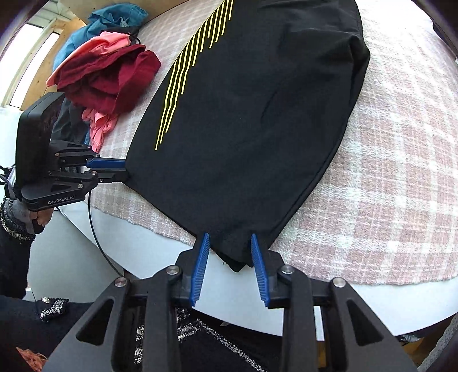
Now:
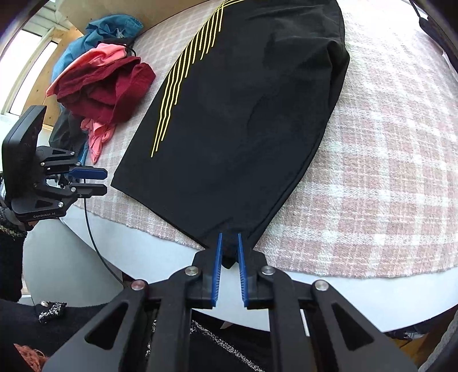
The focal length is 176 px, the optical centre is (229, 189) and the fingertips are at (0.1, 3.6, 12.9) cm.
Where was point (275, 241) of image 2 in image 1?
[288, 245]
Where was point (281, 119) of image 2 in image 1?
[300, 115]
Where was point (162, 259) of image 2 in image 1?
[166, 258]
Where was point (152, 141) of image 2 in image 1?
[156, 132]
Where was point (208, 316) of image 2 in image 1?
[208, 315]
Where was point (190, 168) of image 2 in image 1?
[198, 164]
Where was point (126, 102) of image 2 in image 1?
[130, 91]
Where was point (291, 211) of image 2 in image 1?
[306, 214]
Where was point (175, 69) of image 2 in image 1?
[181, 58]
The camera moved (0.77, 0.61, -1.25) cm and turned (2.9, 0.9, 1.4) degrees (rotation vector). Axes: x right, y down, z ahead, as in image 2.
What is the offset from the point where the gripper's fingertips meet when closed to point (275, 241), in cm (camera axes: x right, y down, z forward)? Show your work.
Same point in image 1: (288, 245)
Lens distortion: too large to triangulate
Depth by eye ≈ 14.3 cm
Right of the camera ≈ 4.0 cm
Down from the camera ≈ 4.5 cm
From the fingertips = (right, down, depth) − fingertips = (4.0, 4.5, 14.3) − (0.1, 3.6, 12.9) = (3.9, 0.9, 1.4) cm
Would closing now pinch that exact spot? maybe
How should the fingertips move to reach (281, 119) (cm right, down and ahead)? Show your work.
Same point in image 1: (300, 115)
Lens distortion: too large to triangulate
Depth by eye ≈ 14.7 cm
Right of the camera ≈ 4.8 cm
Down from the camera ≈ -6.4 cm
From the fingertips = (right, down, depth) − fingertips = (4.8, -6.4, 14.7) − (0.1, 3.6, 12.9) = (4.7, -10.0, 1.8) cm
Would closing now pinch that exact spot? no
